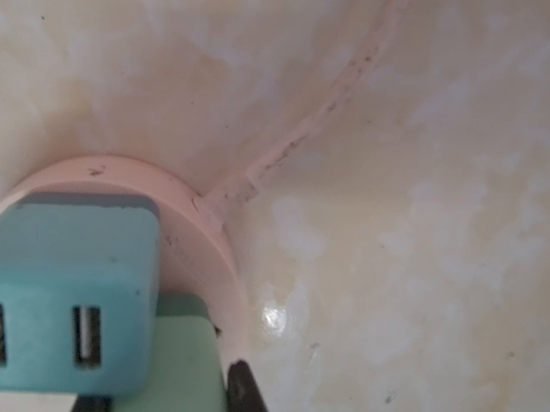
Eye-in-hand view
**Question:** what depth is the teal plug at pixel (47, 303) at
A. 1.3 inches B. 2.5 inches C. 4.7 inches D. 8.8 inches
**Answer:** B

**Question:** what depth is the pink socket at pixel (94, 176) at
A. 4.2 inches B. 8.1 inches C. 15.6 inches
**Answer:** A

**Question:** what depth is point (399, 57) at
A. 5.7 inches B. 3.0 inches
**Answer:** A

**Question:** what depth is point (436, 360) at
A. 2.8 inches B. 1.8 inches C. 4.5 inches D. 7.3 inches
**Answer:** D

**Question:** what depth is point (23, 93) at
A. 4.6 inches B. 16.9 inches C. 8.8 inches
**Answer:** A

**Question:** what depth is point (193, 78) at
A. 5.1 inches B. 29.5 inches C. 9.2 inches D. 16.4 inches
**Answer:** A

